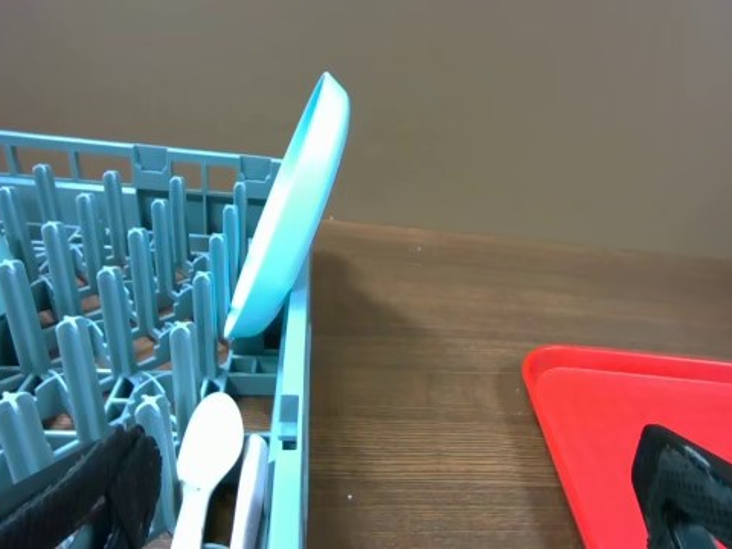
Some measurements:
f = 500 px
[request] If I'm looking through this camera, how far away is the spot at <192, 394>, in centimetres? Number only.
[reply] 26.7
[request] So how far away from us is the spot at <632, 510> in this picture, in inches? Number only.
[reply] 11.5
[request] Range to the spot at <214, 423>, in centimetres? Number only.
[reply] 26.0
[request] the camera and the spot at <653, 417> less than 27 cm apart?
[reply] no
